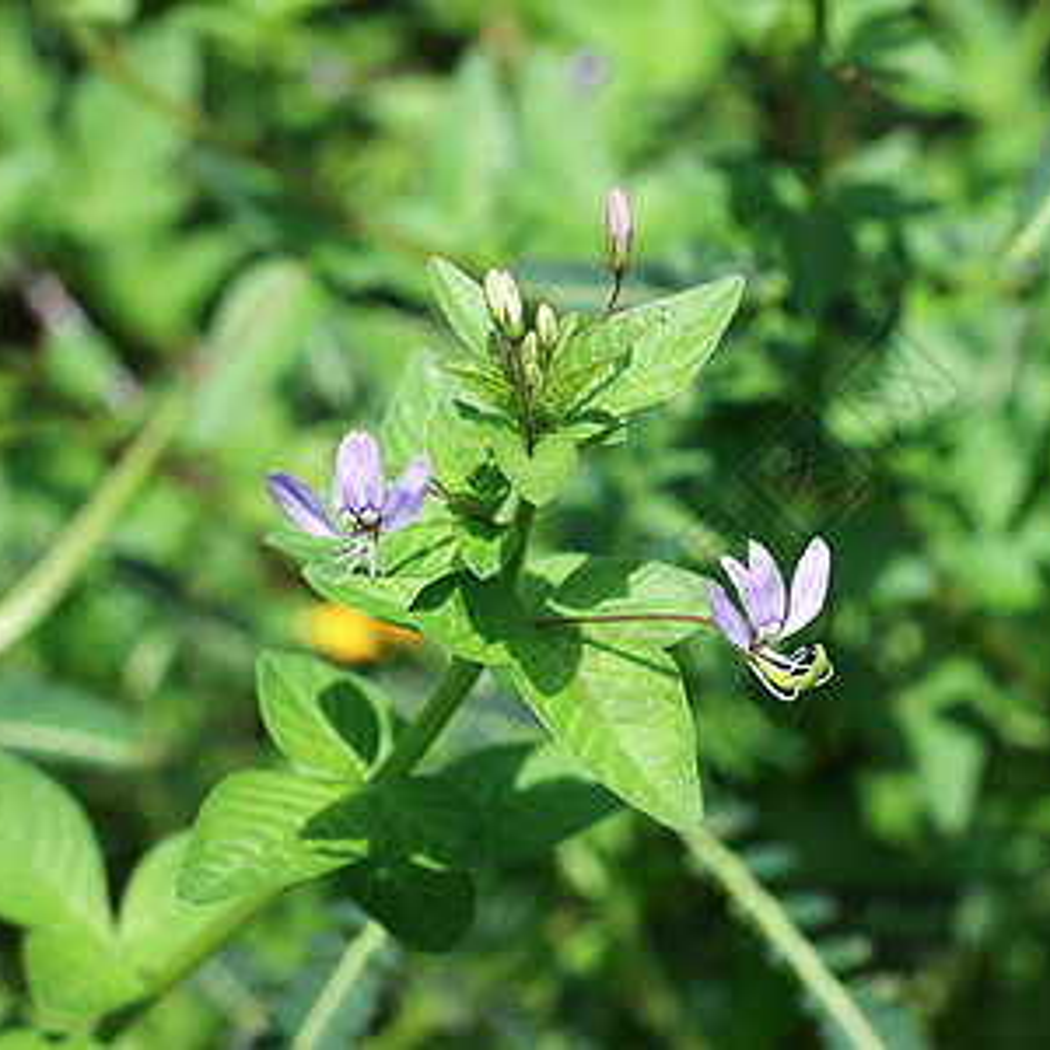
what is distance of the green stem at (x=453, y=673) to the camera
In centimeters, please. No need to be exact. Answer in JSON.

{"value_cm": 22}

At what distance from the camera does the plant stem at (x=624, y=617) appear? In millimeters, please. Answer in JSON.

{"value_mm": 217}

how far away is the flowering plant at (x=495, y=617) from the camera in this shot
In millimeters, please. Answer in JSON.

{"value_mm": 211}

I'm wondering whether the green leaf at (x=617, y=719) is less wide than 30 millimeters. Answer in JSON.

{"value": true}

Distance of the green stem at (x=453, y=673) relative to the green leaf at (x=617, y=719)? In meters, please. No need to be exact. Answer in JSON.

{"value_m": 0.02}

